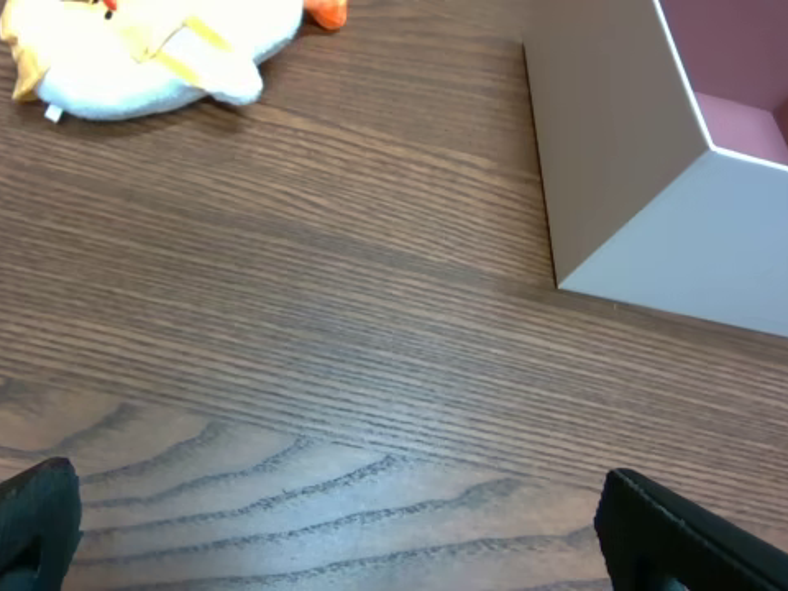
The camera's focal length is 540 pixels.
How far does the hand need to go straight ahead to be even with the white duck toy?
1) 16 cm
2) 25 cm
1
Which way should I jog the tool to line it up with the white duck toy, left or right?
1) right
2) left
2
